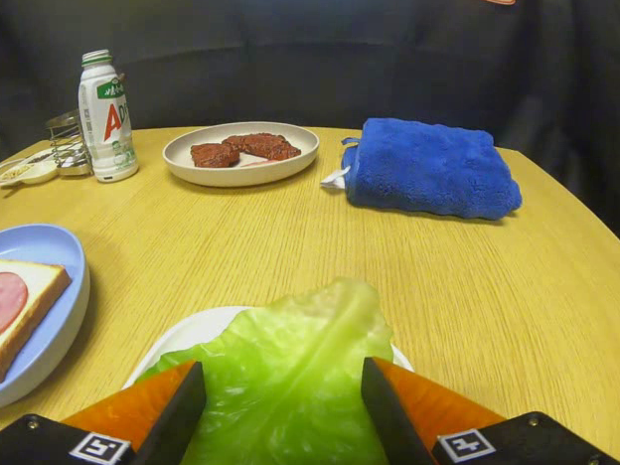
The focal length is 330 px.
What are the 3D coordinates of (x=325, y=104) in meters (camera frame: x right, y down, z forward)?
(0.036, -0.306, 0.633)

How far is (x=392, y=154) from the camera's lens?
0.32 metres

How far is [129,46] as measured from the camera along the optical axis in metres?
0.55

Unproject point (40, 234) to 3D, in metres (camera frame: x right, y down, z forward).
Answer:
(-0.259, 0.000, 0.235)

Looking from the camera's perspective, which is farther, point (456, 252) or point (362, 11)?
point (362, 11)

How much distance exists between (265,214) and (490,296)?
224 millimetres

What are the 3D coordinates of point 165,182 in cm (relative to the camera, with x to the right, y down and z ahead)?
(-18.5, -7.6, 38.7)

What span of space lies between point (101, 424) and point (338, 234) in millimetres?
254

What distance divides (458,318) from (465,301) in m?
0.02

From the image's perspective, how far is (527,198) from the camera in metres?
0.38

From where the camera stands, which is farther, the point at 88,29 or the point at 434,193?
the point at 88,29

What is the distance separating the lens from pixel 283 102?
2.079ft

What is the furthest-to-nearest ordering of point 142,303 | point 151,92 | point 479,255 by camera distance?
point 151,92 > point 479,255 > point 142,303

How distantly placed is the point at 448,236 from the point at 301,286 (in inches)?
6.21

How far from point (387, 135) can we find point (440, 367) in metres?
0.27

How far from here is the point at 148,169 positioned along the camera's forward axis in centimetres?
42.8

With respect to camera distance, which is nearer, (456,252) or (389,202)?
(456,252)

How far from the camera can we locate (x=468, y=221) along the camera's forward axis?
12.63 inches

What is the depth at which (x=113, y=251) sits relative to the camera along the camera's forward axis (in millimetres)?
260

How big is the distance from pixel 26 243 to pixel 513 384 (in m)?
0.43

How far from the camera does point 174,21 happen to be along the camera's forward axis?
1.731 ft

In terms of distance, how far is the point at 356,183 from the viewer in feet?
1.05

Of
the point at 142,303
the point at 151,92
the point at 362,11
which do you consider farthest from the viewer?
the point at 151,92
